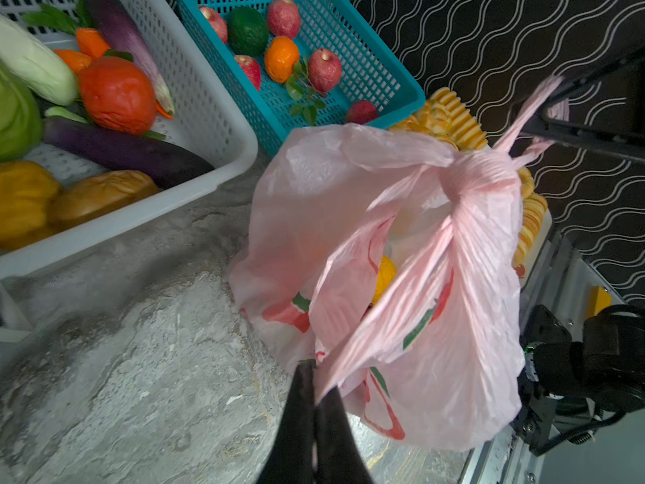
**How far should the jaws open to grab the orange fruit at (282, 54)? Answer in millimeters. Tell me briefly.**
Looks like 44mm.

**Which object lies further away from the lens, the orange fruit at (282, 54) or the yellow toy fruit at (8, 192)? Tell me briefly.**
That would be the orange fruit.

